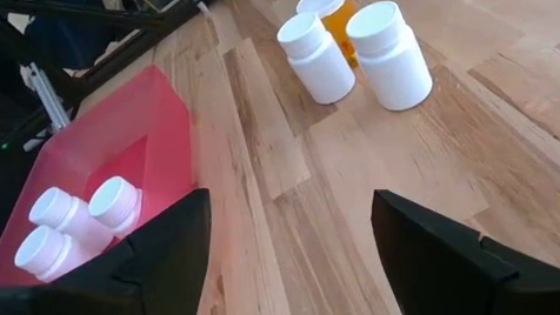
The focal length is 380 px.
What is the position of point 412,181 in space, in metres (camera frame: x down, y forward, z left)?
(0.015, 0.243, -0.082)

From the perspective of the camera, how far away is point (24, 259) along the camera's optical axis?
293 mm

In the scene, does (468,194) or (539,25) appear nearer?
(468,194)

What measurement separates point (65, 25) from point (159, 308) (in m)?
0.81

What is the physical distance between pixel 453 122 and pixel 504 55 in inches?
2.48

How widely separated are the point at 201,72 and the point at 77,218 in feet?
0.85

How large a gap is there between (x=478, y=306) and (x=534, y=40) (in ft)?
0.85

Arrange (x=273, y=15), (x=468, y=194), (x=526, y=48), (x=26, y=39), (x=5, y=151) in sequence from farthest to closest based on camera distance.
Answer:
(x=5, y=151) > (x=26, y=39) > (x=273, y=15) > (x=526, y=48) > (x=468, y=194)

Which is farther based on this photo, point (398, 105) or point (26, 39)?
point (26, 39)

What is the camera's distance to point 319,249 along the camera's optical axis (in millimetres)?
248

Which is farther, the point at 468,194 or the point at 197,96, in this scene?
the point at 197,96

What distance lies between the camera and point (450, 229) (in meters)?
0.08

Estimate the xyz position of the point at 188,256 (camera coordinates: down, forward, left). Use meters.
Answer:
(0.022, 0.084, 0.020)

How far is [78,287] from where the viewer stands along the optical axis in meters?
0.06

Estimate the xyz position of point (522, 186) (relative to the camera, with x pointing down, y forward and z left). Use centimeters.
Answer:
(1.5, 20.7, -12.7)

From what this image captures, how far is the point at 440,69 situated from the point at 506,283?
0.26 m

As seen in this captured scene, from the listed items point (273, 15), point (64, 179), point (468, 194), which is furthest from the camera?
point (273, 15)

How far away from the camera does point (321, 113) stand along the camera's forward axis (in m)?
0.33

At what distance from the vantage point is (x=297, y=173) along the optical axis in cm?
30.0

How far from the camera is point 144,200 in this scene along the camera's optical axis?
0.27 m

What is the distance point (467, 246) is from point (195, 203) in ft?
0.20

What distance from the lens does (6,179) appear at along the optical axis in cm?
80.2

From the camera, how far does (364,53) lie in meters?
0.25
